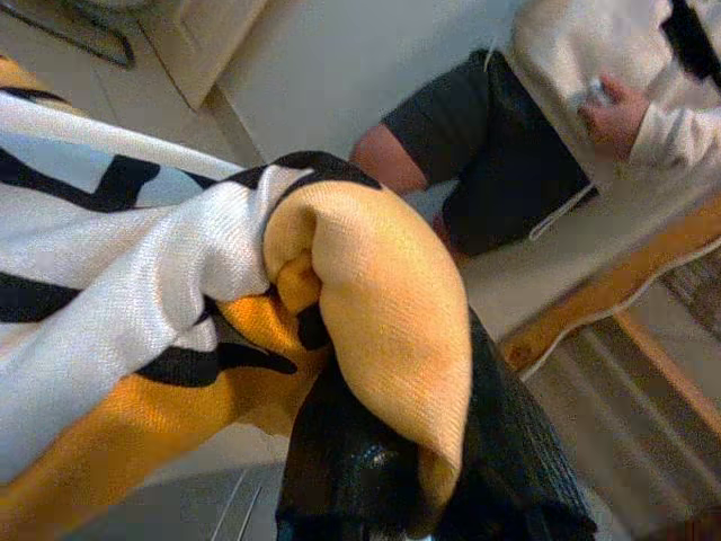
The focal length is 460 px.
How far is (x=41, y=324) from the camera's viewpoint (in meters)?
0.075

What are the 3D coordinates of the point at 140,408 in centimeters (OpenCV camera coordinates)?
(-3.4, 2.1, 7.0)

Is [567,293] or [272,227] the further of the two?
[567,293]

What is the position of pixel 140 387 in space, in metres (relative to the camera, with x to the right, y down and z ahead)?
(-0.034, 0.017, 0.069)

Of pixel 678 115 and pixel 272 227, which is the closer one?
pixel 272 227

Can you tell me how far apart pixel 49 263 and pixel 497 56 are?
0.921 metres

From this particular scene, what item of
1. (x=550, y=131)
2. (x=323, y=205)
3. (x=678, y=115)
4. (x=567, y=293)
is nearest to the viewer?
(x=323, y=205)

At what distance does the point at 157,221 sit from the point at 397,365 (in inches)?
1.91

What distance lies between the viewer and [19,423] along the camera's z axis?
6.7 centimetres

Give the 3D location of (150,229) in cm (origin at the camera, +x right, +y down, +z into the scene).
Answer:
(-3.4, -0.7, 7.2)

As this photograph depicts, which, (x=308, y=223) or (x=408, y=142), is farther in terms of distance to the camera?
(x=408, y=142)

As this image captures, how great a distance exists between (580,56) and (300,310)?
33.99 inches

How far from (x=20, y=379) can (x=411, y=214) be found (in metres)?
0.062

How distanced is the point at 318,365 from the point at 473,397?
0.092 feet

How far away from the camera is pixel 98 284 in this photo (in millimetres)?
68

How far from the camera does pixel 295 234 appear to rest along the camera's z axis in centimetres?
6.5

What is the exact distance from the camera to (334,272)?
0.060 m

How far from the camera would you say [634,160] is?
2.496ft

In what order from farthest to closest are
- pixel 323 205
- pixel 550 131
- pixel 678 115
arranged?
pixel 550 131, pixel 678 115, pixel 323 205

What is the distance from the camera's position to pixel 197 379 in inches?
2.89

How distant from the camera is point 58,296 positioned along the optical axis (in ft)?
0.255

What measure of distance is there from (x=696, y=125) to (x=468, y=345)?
843 millimetres

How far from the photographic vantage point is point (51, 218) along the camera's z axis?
90mm
